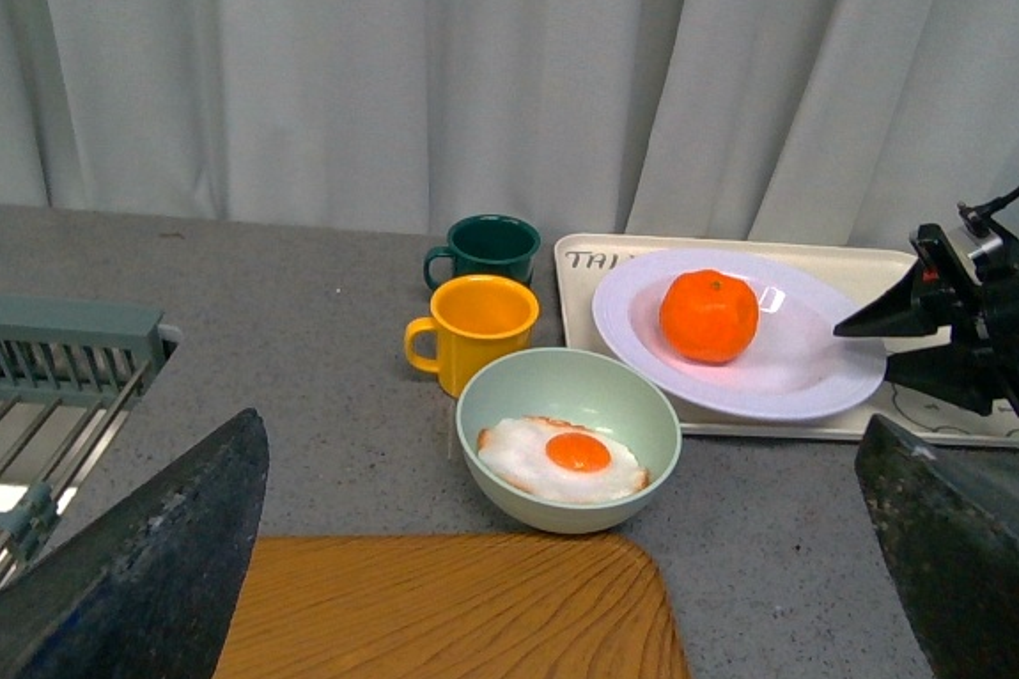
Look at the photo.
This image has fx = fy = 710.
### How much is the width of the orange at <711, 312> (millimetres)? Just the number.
72

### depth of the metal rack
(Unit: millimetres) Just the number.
599

